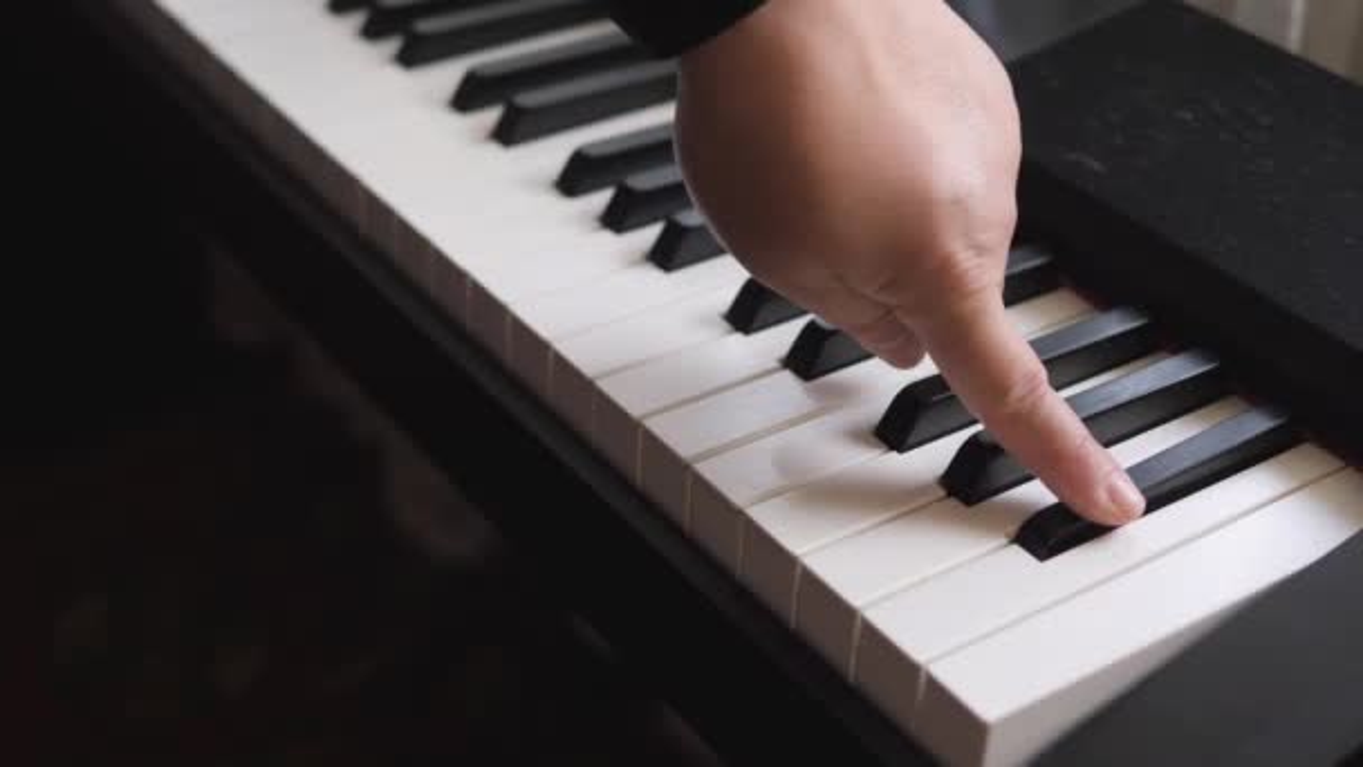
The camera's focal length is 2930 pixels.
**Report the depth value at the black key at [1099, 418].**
30.4 inches from the camera.

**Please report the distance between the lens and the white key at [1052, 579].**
Its depth is about 28.3 inches.

